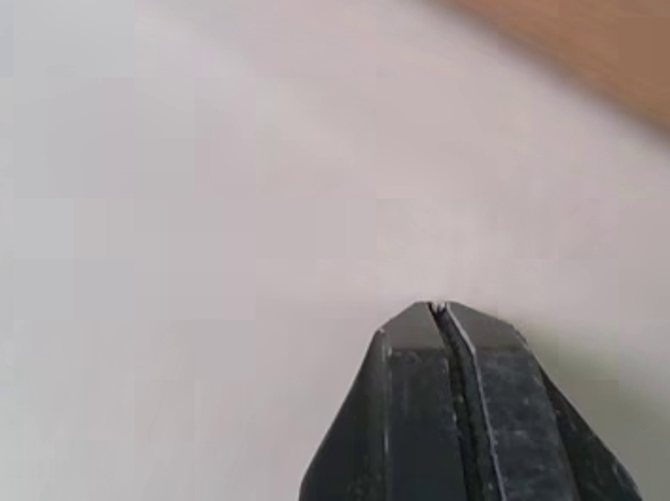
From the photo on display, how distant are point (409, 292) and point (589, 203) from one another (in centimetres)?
3.0

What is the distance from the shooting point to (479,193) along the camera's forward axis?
11.1 cm

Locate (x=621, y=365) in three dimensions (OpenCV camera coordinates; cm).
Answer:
(3.9, 1.6, 9.9)

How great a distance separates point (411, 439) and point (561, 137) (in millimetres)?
64

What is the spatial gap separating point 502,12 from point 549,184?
0.026 meters

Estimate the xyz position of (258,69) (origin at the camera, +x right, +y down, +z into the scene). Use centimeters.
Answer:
(-1.2, -2.9, 12.1)

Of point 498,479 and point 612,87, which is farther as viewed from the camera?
point 612,87

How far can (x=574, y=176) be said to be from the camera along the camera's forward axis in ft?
0.362

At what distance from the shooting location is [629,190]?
0.357 feet

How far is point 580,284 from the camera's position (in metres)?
0.105

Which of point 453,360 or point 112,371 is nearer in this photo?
point 453,360

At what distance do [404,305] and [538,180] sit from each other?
0.028 metres

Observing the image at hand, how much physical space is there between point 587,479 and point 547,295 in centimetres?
4.3

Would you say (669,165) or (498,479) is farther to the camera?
(669,165)

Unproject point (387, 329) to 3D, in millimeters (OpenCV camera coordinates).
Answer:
(6, 8, 79)

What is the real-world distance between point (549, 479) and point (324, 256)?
0.186 ft

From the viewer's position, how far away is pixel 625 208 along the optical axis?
4.27 inches

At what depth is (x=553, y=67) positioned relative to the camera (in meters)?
0.110

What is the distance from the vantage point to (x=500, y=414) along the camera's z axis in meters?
0.067

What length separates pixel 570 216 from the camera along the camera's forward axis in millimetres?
108

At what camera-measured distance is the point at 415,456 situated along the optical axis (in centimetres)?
6.3
